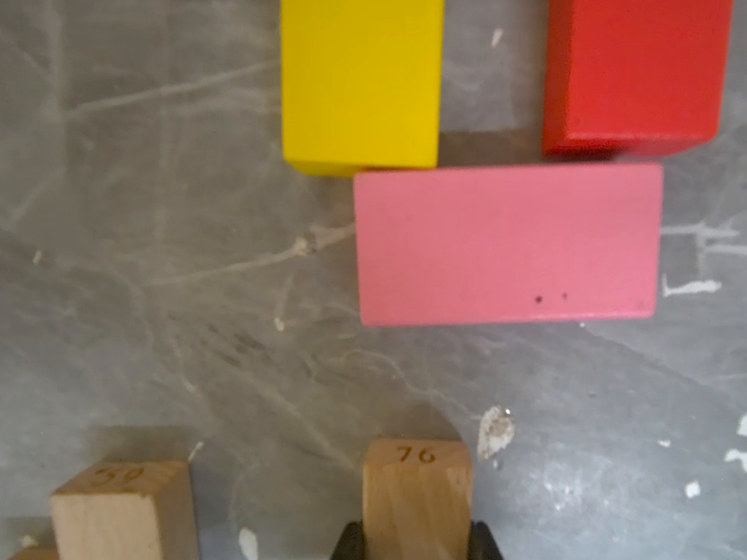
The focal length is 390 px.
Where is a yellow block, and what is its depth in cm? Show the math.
Pixel: (361, 42)
Edge pixels: (281, 84), (439, 84)
Span in pixels = 439 - 281 = 158 px
Real span ≈ 3.0 cm
Distance from the camera = focal length × real span / span in pixels = 390 × 3.0 / 158 = 7.4 cm
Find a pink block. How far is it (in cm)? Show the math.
Pixel: (483, 245)
Edge pixels: (358, 249), (658, 239)
Span in pixels = √((658 - 358)² + (249 - 239)²) = 300 px
Real span ≈ 5.9 cm
Distance from the camera = focal length × real span / span in pixels = 390 × 5.9 / 300 = 7.7 cm
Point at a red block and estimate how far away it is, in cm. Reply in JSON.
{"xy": [636, 49], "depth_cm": 7.1}
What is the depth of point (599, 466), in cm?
9.9
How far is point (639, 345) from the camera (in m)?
0.094
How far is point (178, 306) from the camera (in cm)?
9.4
